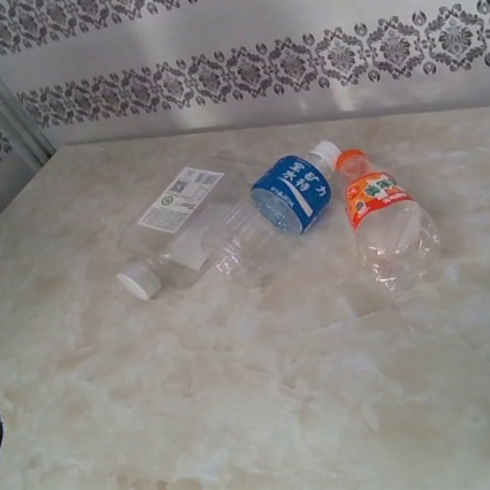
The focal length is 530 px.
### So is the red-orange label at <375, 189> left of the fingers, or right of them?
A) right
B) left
A

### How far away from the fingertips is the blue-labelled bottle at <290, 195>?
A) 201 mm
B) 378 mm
B

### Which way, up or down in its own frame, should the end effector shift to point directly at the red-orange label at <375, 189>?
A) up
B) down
B

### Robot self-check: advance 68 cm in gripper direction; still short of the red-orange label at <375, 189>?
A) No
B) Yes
A

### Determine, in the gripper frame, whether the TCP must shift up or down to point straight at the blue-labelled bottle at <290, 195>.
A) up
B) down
B

